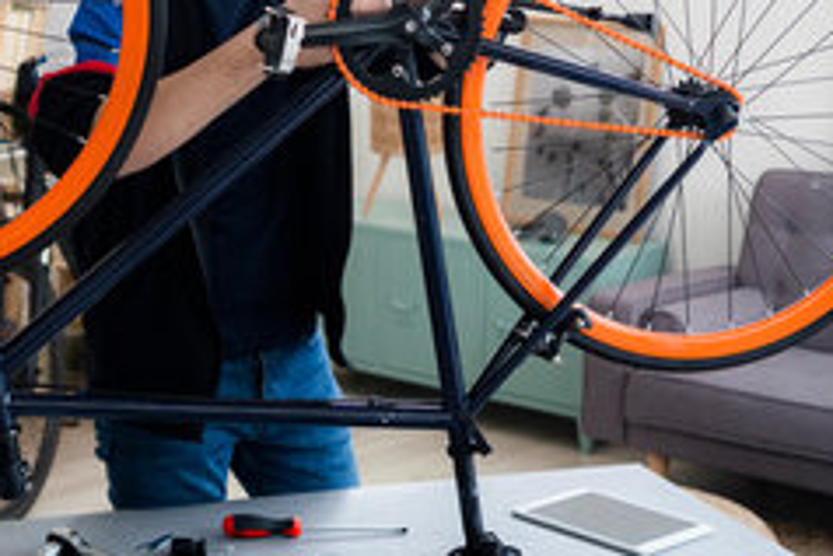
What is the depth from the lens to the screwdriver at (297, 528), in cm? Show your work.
Edge pixels: (220, 525), (405, 526)
Actual size parallel to the image plane ≈ 20.8 cm
Apparent size = sqrt((405 - 220)^2 + (526 - 525)^2) = 185 px
Focal length ≈ 1680 px
Depth = focal length * actual size / apparent size = 1680 * 20.8 / 185 = 188.9 cm
